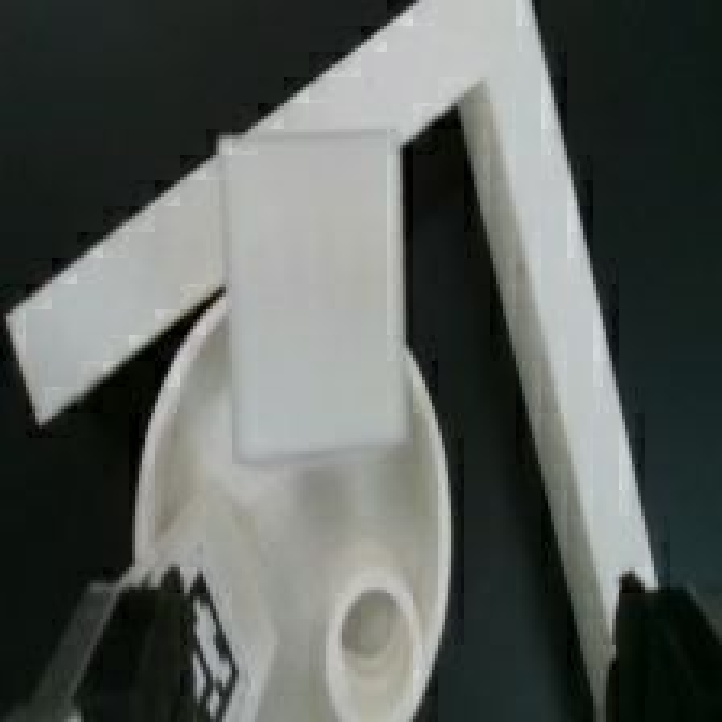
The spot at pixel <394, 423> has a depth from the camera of 10 centimetres.
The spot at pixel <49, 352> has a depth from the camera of 15 centimetres.
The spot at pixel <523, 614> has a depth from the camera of 21 centimetres.
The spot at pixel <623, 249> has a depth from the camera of 21 centimetres.
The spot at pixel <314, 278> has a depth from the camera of 10 centimetres.
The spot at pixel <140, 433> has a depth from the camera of 18 centimetres.
